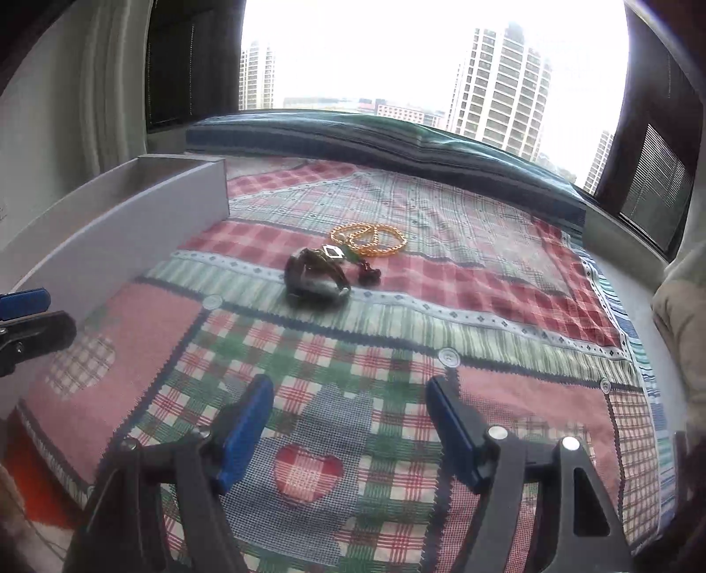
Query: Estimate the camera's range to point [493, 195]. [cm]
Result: 56.7cm
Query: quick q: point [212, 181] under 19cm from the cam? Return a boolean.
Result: False
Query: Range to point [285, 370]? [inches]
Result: 8.5in
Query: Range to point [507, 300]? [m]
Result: 0.305m
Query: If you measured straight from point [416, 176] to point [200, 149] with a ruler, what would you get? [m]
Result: 0.640m
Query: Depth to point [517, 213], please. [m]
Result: 0.532m
